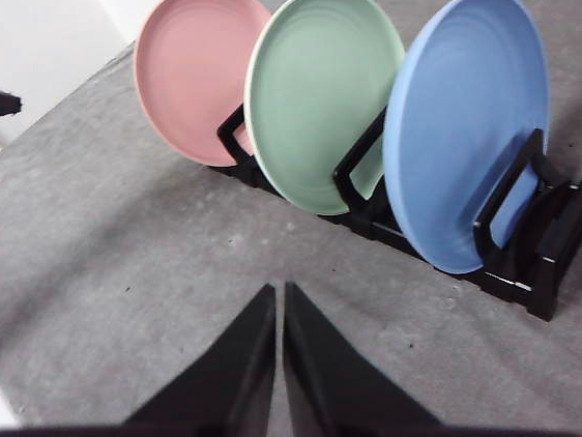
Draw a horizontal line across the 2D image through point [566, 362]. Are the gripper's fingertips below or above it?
Above.
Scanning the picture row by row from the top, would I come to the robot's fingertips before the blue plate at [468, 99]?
No.
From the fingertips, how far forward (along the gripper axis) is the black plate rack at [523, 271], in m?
0.197 m.
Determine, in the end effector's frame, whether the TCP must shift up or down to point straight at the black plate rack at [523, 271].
Down.
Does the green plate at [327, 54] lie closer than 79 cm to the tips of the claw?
Yes.
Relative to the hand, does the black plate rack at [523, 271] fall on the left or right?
Right.
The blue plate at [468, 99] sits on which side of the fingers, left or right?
Right.
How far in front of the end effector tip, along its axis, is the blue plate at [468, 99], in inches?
9.7 in.
